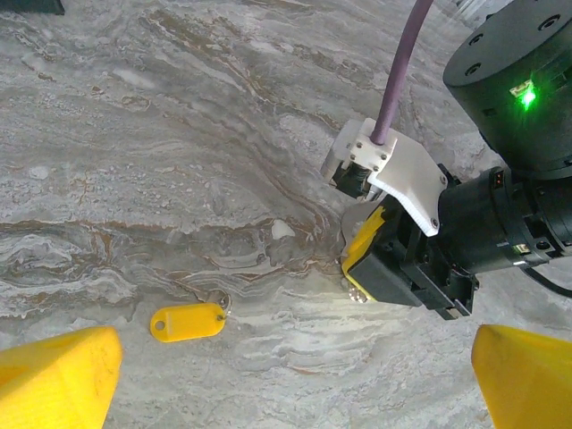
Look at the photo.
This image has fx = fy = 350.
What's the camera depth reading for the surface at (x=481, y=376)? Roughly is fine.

90 millimeters

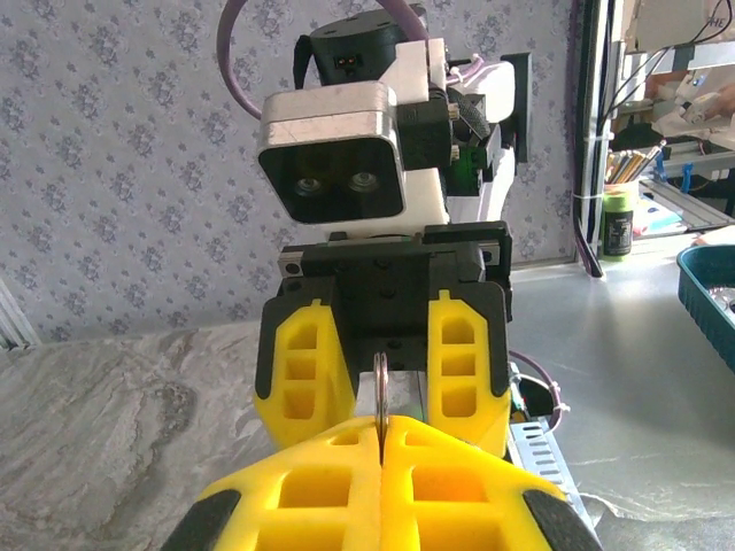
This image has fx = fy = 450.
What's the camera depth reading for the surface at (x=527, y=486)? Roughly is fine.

64 millimeters

